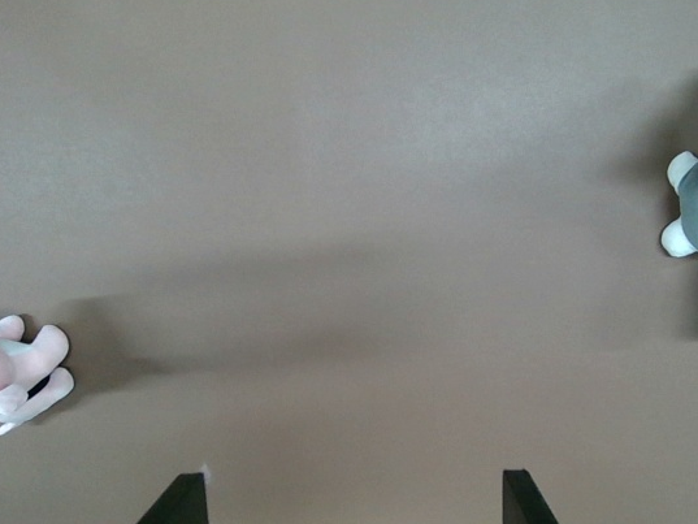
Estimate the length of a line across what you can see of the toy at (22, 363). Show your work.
True size ≈ 12.2 cm
Edges: (22, 319), (22, 423)
Apparent size = 423 - 319 = 104 px
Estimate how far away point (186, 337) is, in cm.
60.4
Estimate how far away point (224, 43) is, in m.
0.527
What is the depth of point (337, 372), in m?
0.608
